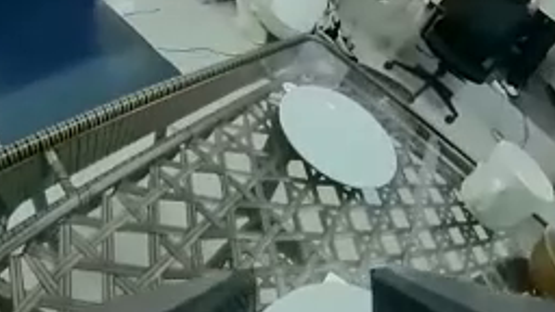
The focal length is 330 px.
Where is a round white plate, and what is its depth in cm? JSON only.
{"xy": [330, 128], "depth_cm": 38.9}
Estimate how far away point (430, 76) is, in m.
2.41
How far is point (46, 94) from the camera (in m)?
0.48
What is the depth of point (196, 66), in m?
1.43
